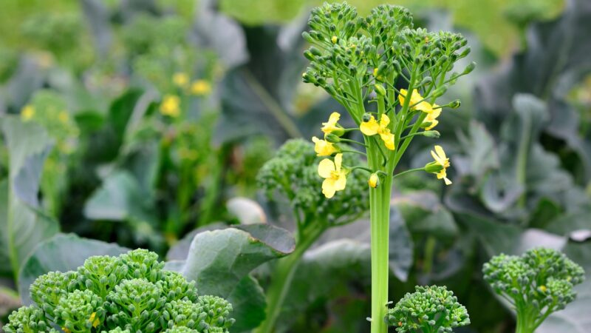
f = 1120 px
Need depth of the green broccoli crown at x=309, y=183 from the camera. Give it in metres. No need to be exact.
Looks like 0.74 m.
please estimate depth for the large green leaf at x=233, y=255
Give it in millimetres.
Somewhere near 672 mm.
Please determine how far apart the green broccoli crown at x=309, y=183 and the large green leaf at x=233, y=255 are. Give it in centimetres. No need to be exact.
Just about 9 cm.
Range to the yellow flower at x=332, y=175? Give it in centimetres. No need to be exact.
It's 60 cm away.
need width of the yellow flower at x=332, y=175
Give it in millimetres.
Just about 15 mm.
